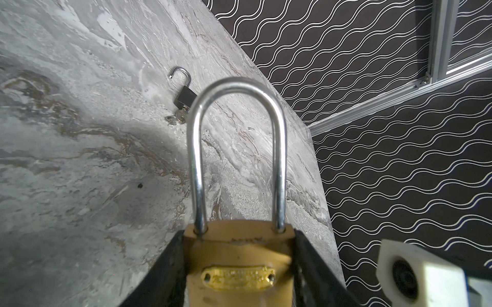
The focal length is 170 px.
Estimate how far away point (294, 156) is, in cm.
47.7
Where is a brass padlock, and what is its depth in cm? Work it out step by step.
Pixel: (238, 254)
Opposite edges: (191, 192), (285, 191)
Size in the image = √((285 − 191)² + (192 − 191)²) = 94 px
Actual size ≈ 4.4 cm
Depth = focal length × actual size / size in the image = 170 × 4.4 / 94 = 8.0 cm
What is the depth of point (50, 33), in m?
0.136
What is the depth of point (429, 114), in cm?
52.8
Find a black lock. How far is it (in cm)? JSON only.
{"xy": [183, 101], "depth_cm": 20.8}
